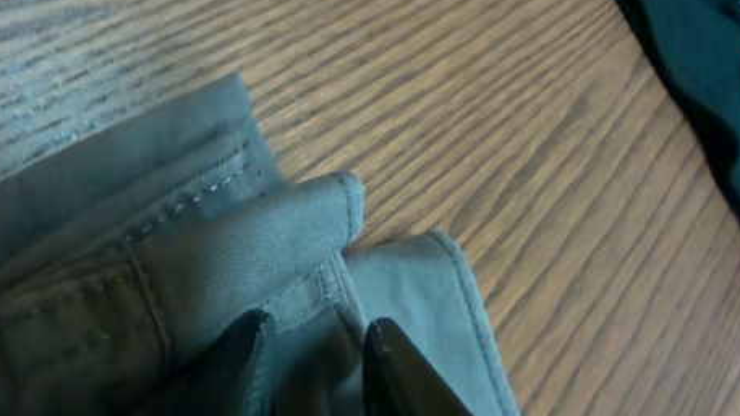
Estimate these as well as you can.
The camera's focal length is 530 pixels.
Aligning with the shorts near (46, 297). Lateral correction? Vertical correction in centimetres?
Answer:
4.5 centimeters to the left and 1.3 centimeters up to line up with the shorts near (46, 297).
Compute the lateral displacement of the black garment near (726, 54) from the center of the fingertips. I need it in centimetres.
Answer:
That's 16.0 centimeters to the right.
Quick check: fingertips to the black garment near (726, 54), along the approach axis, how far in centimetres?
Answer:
13.2 centimeters more.
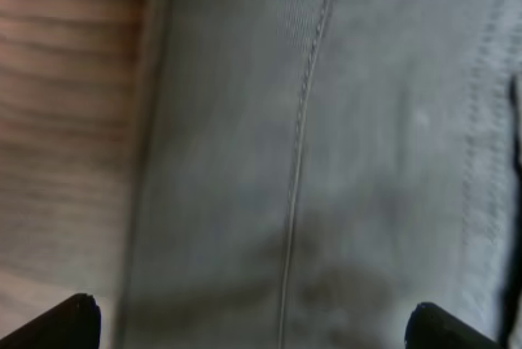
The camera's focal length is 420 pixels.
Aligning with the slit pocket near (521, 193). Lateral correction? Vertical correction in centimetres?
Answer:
9.3 centimeters to the right and 0.0 centimeters up to line up with the slit pocket near (521, 193).
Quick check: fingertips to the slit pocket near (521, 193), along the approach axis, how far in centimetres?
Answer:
5.6 centimeters more.
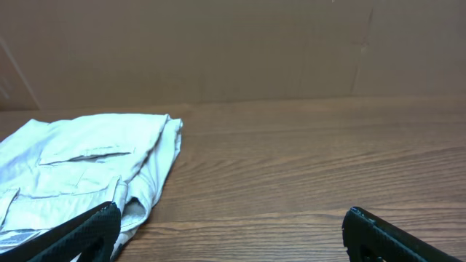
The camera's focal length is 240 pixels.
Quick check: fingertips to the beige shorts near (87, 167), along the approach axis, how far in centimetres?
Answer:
19.9 centimeters more.
